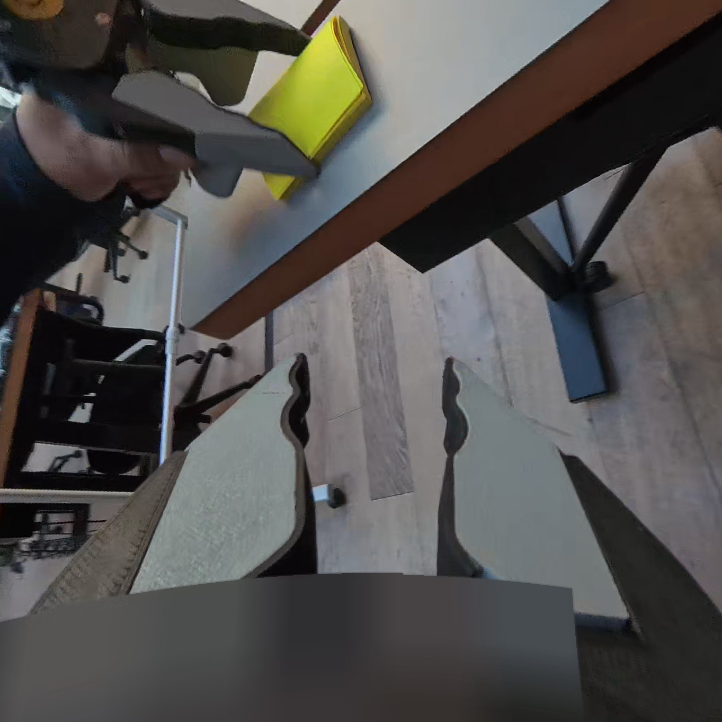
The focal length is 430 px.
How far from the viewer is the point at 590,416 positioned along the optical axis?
88.4 centimetres

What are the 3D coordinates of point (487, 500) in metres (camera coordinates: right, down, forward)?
(0.024, 0.027, 0.078)

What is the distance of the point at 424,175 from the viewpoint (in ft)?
0.70

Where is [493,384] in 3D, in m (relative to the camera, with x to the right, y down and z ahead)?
(0.343, 0.072, 1.068)

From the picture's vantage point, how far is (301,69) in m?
0.27

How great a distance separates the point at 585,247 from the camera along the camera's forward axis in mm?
880

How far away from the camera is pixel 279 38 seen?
0.908 feet

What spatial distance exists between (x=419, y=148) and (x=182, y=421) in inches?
72.80

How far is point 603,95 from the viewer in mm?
236

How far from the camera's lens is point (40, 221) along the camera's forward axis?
28.9cm

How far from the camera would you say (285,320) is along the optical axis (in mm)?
1839

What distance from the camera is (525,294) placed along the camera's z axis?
1072 millimetres

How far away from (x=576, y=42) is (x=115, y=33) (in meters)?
0.22

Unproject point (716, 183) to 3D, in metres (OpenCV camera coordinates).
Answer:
(0.696, -0.336, 0.844)

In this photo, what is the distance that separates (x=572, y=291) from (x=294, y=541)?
101.1 cm
